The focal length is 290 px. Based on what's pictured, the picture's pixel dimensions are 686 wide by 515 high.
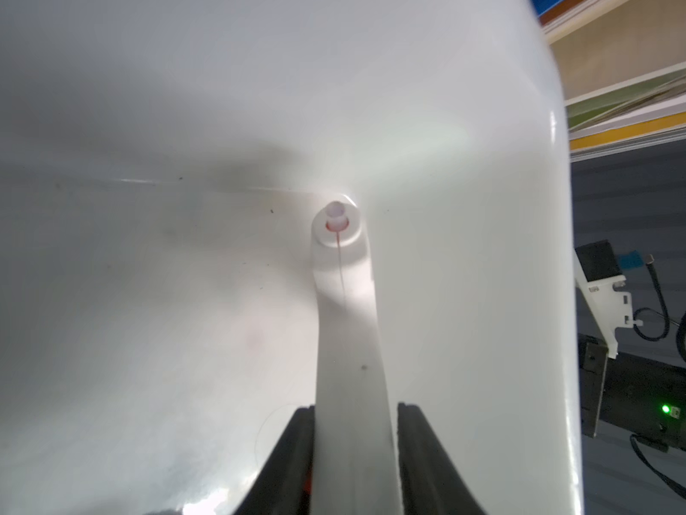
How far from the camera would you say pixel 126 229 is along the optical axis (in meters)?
0.116

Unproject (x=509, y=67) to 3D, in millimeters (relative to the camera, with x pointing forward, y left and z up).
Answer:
(108, -64, 68)

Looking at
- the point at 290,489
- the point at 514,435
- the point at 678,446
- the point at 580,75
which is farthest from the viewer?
the point at 678,446

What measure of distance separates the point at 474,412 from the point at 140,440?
0.155 metres

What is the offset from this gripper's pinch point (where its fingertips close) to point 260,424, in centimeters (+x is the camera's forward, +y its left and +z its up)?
(5.5, 4.6, -3.0)

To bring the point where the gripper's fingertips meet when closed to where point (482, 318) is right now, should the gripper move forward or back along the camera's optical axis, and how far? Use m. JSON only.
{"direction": "forward", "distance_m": 0.049}

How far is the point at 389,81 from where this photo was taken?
0.104 meters

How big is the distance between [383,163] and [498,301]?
0.091 meters

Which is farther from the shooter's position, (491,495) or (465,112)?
(491,495)

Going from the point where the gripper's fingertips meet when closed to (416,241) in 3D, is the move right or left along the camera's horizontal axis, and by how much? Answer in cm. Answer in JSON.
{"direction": "right", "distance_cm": 3.8}

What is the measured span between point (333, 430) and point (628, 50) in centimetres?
25.0

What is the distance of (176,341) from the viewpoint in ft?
0.413

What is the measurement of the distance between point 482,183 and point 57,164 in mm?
166

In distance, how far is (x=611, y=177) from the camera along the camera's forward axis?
0.596 m

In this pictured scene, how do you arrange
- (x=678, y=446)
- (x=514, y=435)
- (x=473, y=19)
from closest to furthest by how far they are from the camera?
(x=473, y=19)
(x=514, y=435)
(x=678, y=446)

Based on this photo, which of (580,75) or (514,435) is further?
(580,75)

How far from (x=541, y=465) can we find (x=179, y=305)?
0.603 ft

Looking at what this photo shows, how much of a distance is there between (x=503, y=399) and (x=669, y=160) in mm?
717

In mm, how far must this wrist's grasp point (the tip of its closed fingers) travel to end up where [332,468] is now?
22

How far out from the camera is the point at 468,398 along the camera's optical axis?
0.504 feet

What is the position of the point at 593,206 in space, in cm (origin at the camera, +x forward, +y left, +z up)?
(61.3, -55.3, 10.5)

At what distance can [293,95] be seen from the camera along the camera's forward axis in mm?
102

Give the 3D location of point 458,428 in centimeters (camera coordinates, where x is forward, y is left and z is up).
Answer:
(16.0, -6.5, -9.0)

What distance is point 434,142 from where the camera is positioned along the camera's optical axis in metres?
0.141

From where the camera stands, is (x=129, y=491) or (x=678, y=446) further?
(x=678, y=446)

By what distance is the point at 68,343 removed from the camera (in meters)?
0.103

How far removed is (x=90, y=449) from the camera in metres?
0.105
